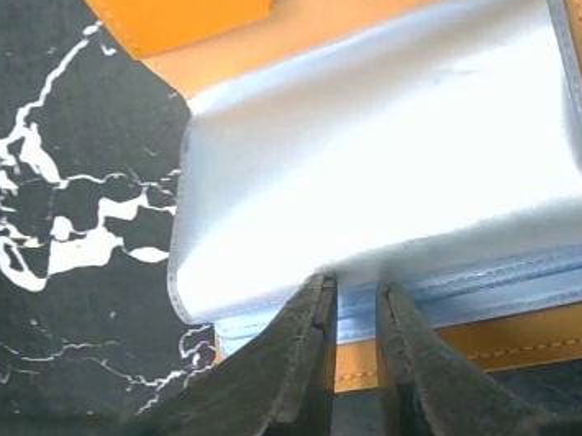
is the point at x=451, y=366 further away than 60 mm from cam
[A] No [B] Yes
B
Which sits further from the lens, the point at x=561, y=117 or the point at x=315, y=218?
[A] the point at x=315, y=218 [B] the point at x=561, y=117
A
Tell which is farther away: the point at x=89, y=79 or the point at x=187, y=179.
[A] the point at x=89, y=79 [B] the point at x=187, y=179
A
